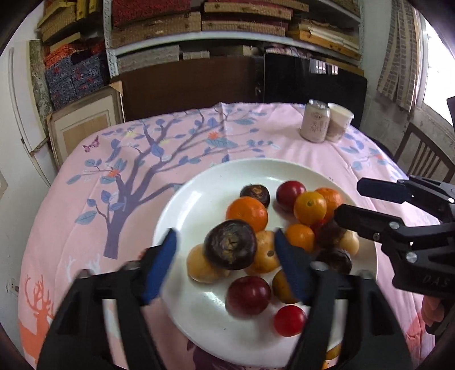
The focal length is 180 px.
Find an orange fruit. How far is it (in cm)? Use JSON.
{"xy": [245, 208], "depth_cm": 17.4}
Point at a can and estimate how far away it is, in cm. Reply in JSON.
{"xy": [316, 116], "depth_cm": 32.3}
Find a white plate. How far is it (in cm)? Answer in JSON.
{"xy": [196, 208], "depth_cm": 21.0}
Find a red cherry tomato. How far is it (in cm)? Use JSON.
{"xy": [288, 191], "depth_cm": 19.9}
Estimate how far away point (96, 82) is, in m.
0.76
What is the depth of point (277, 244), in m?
0.10
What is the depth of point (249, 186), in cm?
22.1
